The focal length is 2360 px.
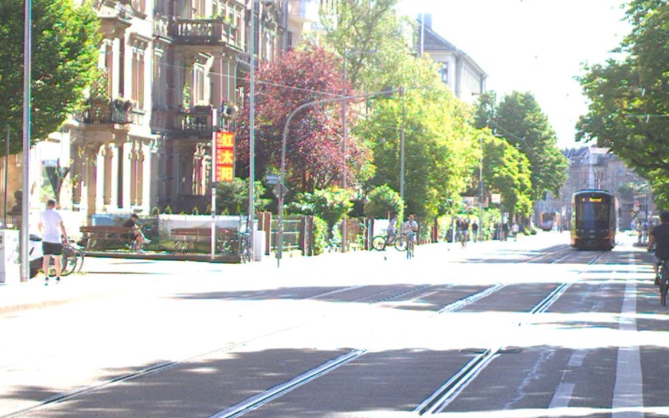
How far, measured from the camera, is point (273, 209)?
3076 inches

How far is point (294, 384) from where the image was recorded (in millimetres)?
19722

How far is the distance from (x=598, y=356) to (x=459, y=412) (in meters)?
6.97

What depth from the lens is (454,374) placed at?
841 inches

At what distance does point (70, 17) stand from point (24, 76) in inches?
72.5

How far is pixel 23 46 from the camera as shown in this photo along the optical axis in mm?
57091

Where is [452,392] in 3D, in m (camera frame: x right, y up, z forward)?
(0.97, -1.51, 19.40)

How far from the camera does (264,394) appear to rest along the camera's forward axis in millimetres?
18973

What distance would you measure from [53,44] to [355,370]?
2852 cm

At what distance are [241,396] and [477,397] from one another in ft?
6.20

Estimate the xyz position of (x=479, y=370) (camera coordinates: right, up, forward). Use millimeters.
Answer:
(1361, -1508, 22187)

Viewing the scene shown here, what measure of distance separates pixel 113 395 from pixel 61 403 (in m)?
0.95

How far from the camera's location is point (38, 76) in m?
57.8

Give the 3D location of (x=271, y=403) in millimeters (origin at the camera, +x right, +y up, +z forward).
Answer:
(-489, -1485, 18137)

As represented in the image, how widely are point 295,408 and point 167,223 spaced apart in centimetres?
6062

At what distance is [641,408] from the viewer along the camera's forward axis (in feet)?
59.5

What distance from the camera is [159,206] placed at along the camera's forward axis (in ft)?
255

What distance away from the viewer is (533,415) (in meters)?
17.2
